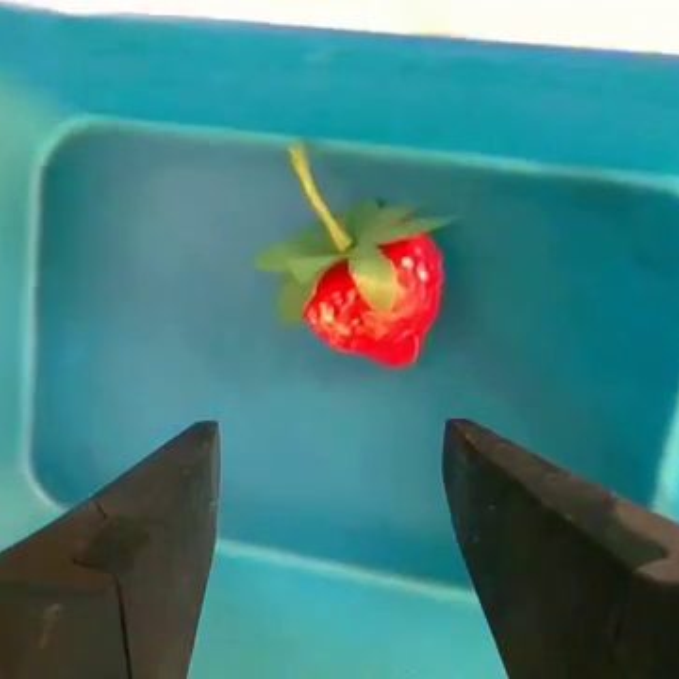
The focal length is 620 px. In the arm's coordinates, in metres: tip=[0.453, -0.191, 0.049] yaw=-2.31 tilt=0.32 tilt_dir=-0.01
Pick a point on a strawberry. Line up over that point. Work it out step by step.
Strawberry: at (370, 295)
Going straight down, the gripper lands at: (364, 389)
Gap right in the image: about 0.005 m
Gap up in the image: about 0.026 m
Image right, in the arm's axes = (cos(yaw), sin(yaw)) = (cos(-2.31), sin(-2.31)) = (-0.674, -0.739)
Image up, in the arm's axes = (-sin(yaw), cos(yaw)) = (0.739, -0.674)
Move = gap right * image right + gap up * image up = 0.005 * (-0.674, -0.739) + 0.026 * (0.739, -0.674) = (0.016, -0.021) m
Target = tip + move = (0.453, -0.191) + (0.016, -0.021) = (0.469, -0.212) m
Distance to move = sqrt(0.016^2 + (-0.021)^2) = 0.026 m
Lined up before the move (within 0.02 m)? 0.026 >= 0.02, so no
